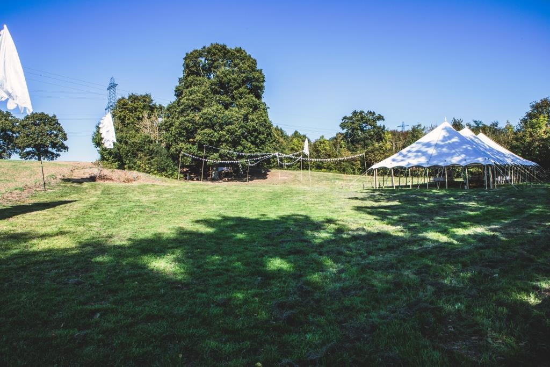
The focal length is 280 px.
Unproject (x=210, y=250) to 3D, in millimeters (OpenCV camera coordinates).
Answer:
(-1318, 1356, 5797)

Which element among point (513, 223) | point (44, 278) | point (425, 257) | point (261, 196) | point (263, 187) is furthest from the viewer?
point (263, 187)

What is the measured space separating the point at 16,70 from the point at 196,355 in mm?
10418

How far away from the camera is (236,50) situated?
93.9 feet

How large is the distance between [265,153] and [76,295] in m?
23.2

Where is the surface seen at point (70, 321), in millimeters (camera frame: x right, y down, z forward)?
(-2142, 1447, 2984)

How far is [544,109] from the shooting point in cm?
3631

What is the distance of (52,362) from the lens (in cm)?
234

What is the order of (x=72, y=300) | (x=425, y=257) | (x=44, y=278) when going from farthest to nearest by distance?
(x=425, y=257) → (x=44, y=278) → (x=72, y=300)

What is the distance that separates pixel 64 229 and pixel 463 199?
1489cm

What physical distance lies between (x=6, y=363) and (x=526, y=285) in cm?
534

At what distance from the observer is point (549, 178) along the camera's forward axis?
81.8 ft

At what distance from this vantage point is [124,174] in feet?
72.0

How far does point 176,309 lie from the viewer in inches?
129

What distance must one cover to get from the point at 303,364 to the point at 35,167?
28.6 m

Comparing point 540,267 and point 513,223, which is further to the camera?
point 513,223

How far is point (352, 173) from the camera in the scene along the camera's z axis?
36.4 meters

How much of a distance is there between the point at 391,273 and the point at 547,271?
1.96 metres

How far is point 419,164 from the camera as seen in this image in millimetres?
18500

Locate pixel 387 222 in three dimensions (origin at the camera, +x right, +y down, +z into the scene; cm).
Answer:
(327, 112, 827)

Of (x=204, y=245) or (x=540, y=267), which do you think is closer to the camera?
(x=540, y=267)

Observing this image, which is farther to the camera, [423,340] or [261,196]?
[261,196]

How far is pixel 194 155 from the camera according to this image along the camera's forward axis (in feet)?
84.5
